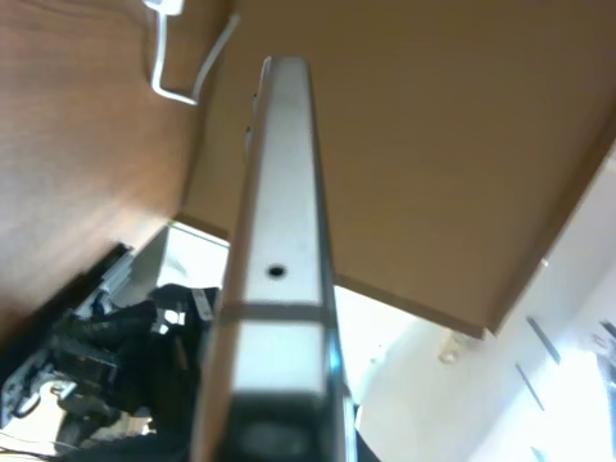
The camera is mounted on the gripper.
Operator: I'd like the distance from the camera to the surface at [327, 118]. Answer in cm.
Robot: ~84.8 centimetres
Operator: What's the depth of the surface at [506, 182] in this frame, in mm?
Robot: ~878 millimetres
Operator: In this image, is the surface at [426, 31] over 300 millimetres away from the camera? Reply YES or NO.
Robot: YES
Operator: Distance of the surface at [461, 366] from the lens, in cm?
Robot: ~290.7 centimetres
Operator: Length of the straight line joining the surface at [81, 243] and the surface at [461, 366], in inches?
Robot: ~114.3 inches
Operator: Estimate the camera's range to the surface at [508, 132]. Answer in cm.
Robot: ~84.3 centimetres
